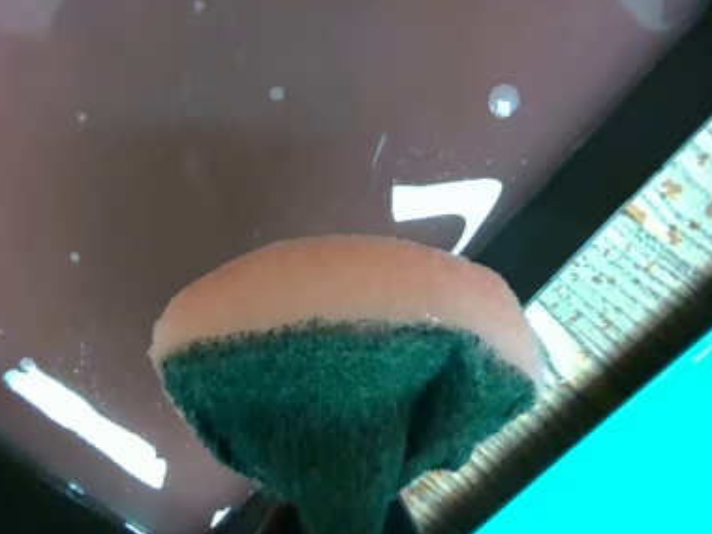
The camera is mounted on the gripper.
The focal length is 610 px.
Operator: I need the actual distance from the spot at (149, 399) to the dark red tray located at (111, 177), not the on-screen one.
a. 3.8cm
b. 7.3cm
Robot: b.
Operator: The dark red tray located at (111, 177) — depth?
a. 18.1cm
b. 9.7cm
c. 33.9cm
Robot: a.
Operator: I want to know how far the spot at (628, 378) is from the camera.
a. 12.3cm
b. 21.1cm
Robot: b.
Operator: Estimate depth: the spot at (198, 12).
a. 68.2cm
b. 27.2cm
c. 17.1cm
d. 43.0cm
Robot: c.
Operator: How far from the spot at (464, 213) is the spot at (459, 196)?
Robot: 0.6cm
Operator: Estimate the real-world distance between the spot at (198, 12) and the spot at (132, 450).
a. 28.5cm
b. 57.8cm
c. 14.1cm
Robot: c.
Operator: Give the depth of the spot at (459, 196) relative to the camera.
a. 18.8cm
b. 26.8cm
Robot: a.
